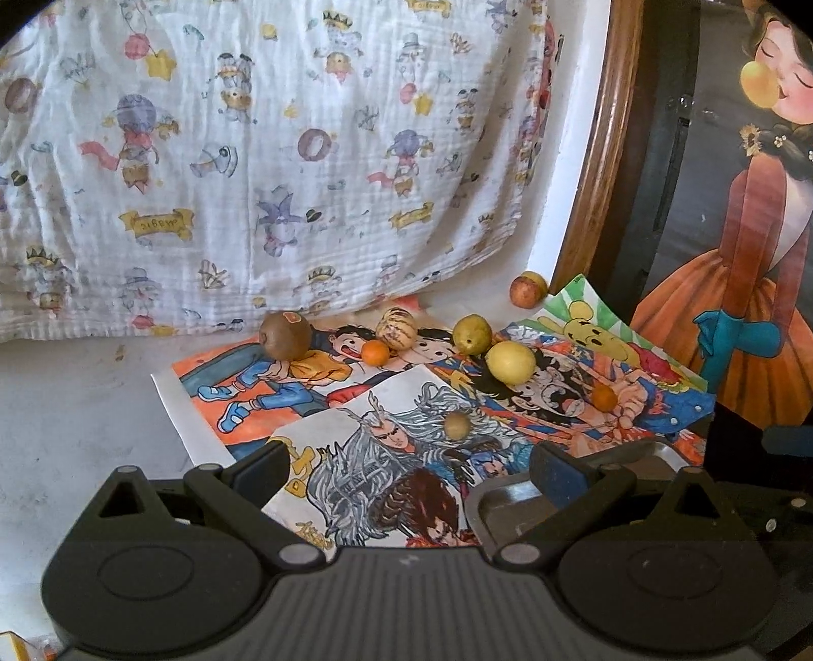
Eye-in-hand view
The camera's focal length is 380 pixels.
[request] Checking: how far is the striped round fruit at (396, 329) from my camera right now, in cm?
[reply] 46.6 cm
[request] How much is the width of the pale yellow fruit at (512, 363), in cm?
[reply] 6.2 cm
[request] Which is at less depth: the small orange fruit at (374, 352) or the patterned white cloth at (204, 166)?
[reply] the patterned white cloth
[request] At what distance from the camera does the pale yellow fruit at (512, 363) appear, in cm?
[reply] 45.1 cm
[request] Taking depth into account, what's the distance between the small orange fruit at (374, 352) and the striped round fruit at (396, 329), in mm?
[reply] 46 mm
